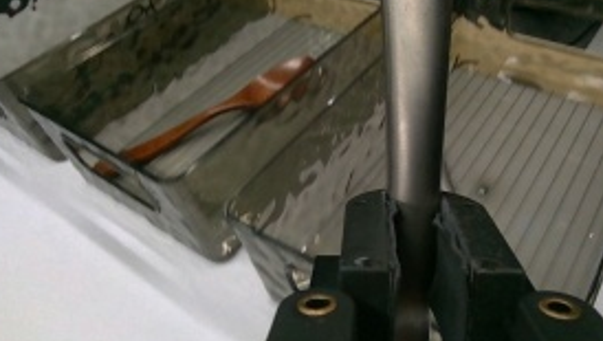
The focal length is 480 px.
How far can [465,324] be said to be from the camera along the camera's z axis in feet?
0.227

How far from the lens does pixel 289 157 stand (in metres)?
0.249

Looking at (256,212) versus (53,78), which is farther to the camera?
(53,78)

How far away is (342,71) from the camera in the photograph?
313mm

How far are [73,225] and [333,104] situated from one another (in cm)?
20.3

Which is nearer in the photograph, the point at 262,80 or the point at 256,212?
the point at 256,212

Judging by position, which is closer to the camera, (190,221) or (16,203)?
(190,221)

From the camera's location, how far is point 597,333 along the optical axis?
56 mm

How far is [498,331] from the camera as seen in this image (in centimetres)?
6.8

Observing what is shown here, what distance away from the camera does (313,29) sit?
0.463 meters

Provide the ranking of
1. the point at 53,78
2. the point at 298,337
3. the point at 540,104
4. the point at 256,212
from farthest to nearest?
the point at 53,78
the point at 540,104
the point at 256,212
the point at 298,337

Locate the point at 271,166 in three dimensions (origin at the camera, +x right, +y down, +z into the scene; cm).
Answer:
(-1.4, -0.2, 24.0)

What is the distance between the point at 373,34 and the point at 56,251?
0.254 meters

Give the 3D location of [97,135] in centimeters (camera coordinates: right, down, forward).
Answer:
(-15.4, -2.6, 39.0)

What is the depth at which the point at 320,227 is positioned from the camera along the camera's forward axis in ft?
0.976

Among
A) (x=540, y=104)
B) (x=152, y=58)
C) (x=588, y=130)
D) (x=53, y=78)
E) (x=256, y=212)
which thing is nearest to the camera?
(x=256, y=212)

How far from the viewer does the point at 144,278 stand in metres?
0.301

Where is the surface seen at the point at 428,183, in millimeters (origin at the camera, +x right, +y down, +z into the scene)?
(24, 3, 90)

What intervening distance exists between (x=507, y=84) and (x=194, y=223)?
0.830ft

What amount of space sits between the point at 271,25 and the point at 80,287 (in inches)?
11.22

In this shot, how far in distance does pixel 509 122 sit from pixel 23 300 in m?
0.338

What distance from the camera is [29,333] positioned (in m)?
0.292

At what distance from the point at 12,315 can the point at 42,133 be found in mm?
137
